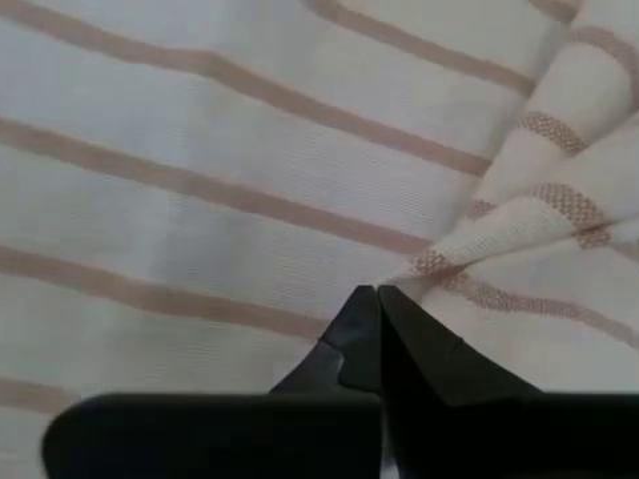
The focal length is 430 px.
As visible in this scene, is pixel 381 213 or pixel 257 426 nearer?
pixel 257 426

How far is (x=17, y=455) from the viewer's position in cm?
11.6

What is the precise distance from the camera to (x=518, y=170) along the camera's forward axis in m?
0.132

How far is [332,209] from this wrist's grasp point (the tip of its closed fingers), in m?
0.038

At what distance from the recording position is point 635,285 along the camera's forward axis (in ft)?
0.440

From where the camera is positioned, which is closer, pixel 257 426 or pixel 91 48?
pixel 257 426

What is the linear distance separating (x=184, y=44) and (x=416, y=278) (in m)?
0.096

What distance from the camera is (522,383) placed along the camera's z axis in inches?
2.38

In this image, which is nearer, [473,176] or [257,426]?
[257,426]

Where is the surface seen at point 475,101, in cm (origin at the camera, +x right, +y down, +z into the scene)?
(5.2, -4.6, 14.3)

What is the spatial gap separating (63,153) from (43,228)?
2.1 centimetres

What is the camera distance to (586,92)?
137 millimetres

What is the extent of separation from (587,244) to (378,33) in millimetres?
93

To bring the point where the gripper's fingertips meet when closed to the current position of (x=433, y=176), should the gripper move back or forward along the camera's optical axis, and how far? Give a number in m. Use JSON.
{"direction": "forward", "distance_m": 0.030}

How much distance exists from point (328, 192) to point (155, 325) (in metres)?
0.063

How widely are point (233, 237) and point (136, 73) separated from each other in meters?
0.053

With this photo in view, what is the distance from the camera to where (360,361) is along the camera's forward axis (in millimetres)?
67

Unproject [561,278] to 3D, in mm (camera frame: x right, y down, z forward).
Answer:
(74, 12, 129)

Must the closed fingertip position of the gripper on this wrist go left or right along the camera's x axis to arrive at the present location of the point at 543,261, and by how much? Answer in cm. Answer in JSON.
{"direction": "right", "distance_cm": 5.4}

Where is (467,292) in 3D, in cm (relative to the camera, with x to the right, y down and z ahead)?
(4.4, 1.6, 12.6)

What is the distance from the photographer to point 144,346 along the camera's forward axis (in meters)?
0.121

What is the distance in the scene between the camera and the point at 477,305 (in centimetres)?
12.6

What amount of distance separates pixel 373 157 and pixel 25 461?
0.419 ft

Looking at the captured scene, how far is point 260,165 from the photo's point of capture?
128 millimetres

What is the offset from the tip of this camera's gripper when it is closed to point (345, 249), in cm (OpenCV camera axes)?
(-0.6, -1.6, 2.3)
